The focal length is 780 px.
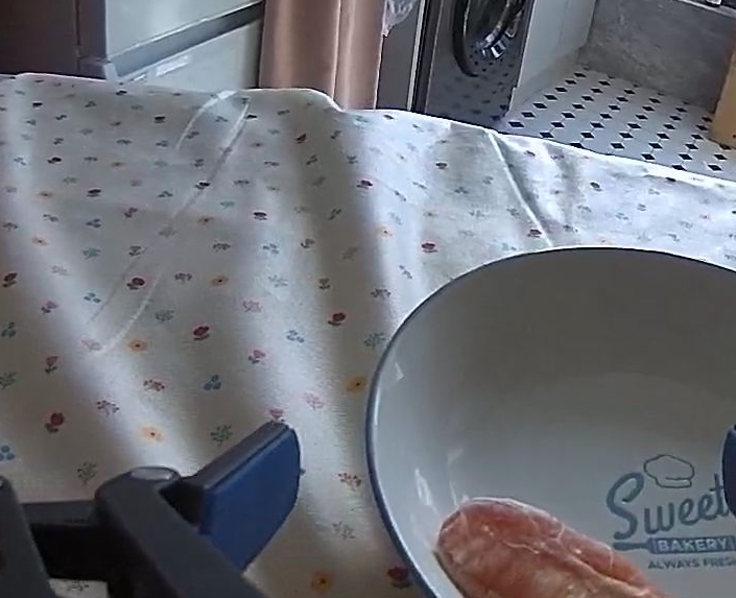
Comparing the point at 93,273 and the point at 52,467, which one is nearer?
the point at 52,467

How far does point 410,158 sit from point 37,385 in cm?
24.5

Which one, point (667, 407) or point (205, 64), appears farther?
point (205, 64)

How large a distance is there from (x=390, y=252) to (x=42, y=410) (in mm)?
163

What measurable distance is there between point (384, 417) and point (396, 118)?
269mm

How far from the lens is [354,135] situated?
415 millimetres

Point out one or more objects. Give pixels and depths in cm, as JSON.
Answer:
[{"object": "white plate", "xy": [627, 305], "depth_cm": 29.1}, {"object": "floral tablecloth", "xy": [53, 263], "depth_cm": 31.7}]

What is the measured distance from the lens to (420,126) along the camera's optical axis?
45.8 cm

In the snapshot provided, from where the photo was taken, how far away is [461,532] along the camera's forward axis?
0.199m

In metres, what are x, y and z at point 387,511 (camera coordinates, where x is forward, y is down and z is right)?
(0.193, 0.054, 0.004)

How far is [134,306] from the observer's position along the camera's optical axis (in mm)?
310

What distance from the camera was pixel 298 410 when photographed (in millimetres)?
266

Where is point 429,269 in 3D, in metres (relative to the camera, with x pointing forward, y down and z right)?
(0.345, -0.013, 0.027)

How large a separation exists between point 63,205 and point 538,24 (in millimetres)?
2061

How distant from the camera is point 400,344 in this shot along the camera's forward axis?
246 mm

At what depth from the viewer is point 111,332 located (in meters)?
0.293

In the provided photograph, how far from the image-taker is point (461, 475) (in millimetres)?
233

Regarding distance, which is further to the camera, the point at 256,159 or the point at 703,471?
the point at 256,159
